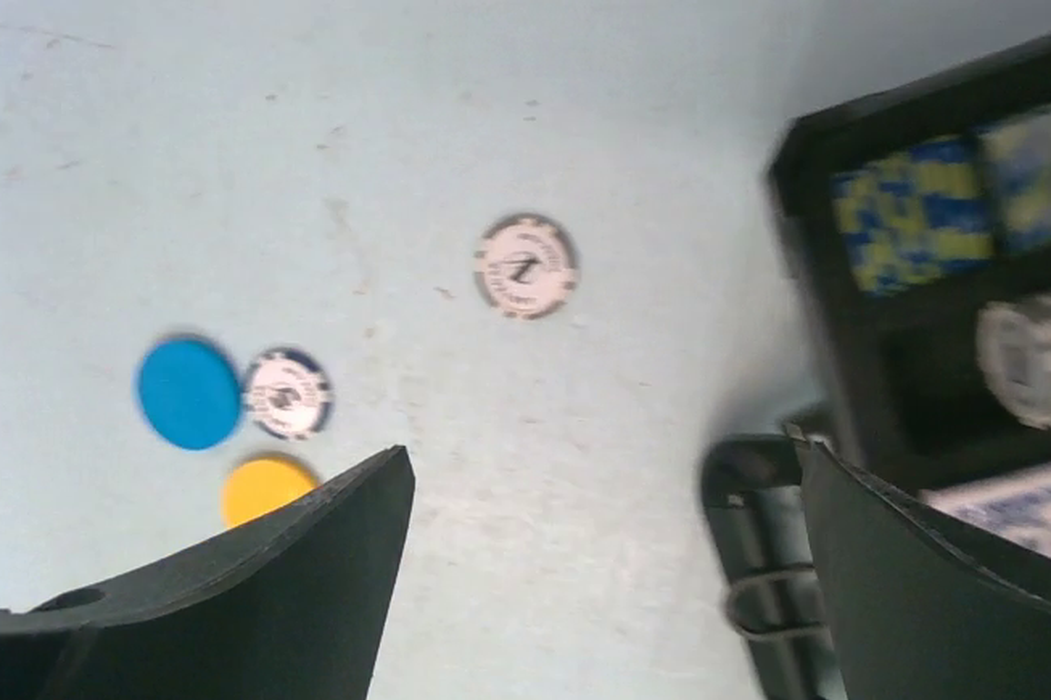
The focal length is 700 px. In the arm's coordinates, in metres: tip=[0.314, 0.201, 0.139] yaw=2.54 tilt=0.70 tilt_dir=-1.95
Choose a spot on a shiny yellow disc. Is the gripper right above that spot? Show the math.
Shiny yellow disc: pixel (267, 481)
Spot straight below the gripper: (669, 359)
Error right in the image ≈ -0.179 m
Error up in the image ≈ -0.060 m
Image right, in the arm's axes = (cos(yaw), sin(yaw)) = (cos(2.54), sin(2.54)) = (-0.824, 0.566)
Image up, in the arm's axes = (-sin(yaw), cos(yaw)) = (-0.566, -0.824)
Move = error right · image right + error up · image up = -0.179 · (-0.824, 0.566) + (-0.060) · (-0.566, -0.824) = (0.181, -0.052) m
New position = tip + move = (0.314, 0.201) + (0.181, -0.052) = (0.495, 0.149) m
Length of the move = √(0.181² + (-0.052)²) = 0.188 m
Lined up (within 0.02 m)? 0.188 ≥ 0.02, so no
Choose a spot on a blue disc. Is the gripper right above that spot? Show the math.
Blue disc: pixel (187, 378)
Spot straight below the gripper: (669, 359)
Error right in the image ≈ -0.214 m
Error up in the image ≈ -0.013 m
Image right, in the arm's axes = (cos(yaw), sin(yaw)) = (cos(2.54), sin(2.54)) = (-0.824, 0.566)
Image up, in the arm's axes = (-sin(yaw), cos(yaw)) = (-0.566, -0.824)
Move = error right · image right + error up · image up = -0.214 · (-0.824, 0.566) + (-0.013) · (-0.566, -0.824) = (0.184, -0.110) m
New position = tip + move = (0.314, 0.201) + (0.184, -0.110) = (0.498, 0.091) m
Length of the move = √(0.184² + (-0.110)²) = 0.214 m
Lined up (within 0.02 m)? 0.214 ≥ 0.02, so no
